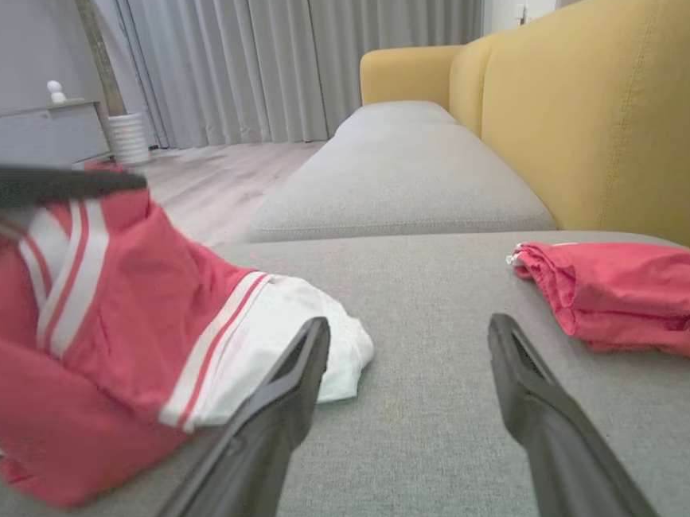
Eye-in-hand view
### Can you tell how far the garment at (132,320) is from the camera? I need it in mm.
roughly 226 mm

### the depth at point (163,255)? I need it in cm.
roughly 25.6 cm

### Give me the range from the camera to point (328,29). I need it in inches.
roughly 134.3 in

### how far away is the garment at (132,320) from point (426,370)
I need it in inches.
roughly 6.9 in

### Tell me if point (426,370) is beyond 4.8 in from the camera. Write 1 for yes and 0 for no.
1

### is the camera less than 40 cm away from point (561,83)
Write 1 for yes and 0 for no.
0

